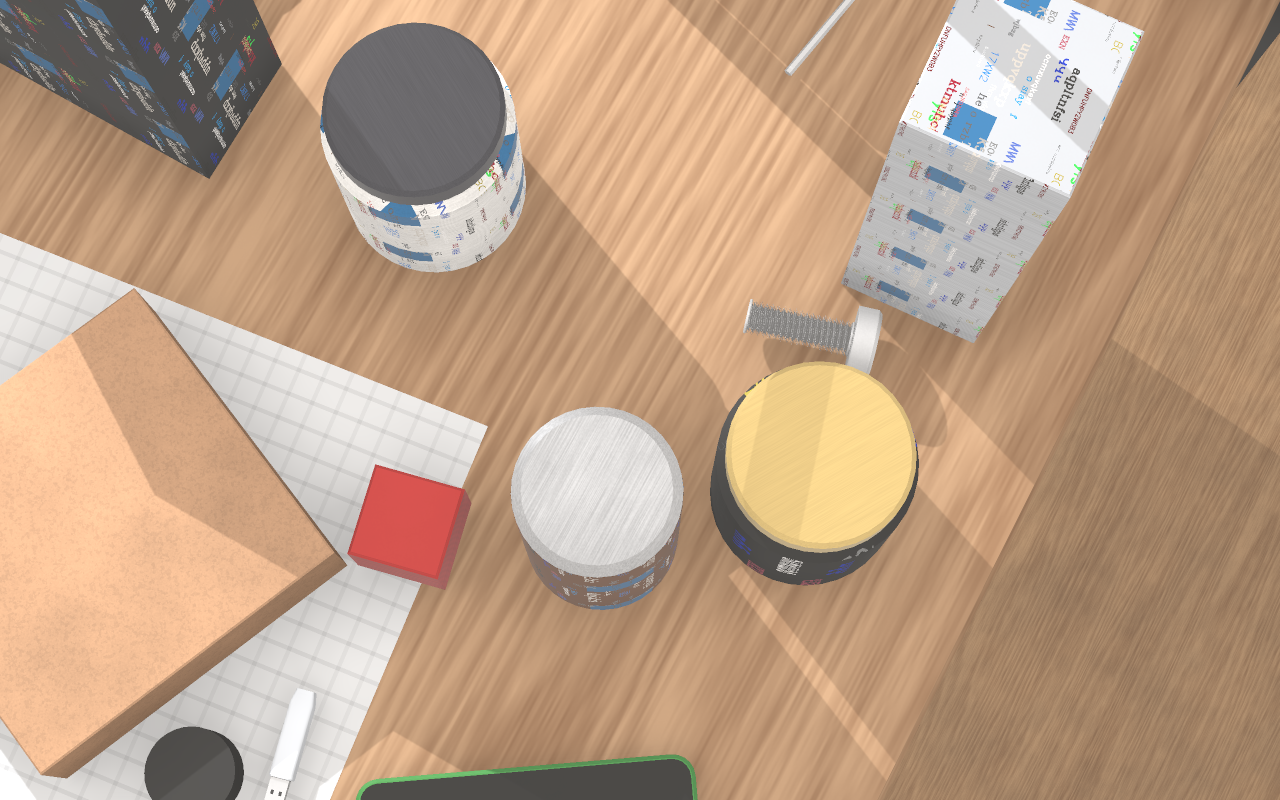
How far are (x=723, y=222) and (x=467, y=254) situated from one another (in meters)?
0.117

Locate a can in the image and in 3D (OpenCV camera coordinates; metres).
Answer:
(598,506), at (-0.016, 0.040, 0.827)

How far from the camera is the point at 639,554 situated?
0.823 metres

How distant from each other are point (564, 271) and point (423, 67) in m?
0.135

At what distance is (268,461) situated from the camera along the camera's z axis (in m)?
0.949

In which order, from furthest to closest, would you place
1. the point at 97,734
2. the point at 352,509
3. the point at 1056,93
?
the point at 352,509 → the point at 97,734 → the point at 1056,93

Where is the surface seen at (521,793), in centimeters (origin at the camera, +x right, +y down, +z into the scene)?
(-5.0, 16.6, 91.7)

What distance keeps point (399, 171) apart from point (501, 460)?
0.496ft

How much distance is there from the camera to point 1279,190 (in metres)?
1.638

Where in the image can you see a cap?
(194, 766)

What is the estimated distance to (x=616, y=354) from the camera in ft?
3.162

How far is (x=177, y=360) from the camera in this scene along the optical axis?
91.8 centimetres

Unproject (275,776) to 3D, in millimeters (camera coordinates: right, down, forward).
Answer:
(-153, 158, 916)

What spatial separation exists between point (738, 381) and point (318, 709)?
23.1cm

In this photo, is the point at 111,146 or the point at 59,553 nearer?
the point at 59,553

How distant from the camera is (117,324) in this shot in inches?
36.27

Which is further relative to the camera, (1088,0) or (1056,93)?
(1088,0)

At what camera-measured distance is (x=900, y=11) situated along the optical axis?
997 millimetres

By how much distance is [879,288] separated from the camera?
95.0 cm
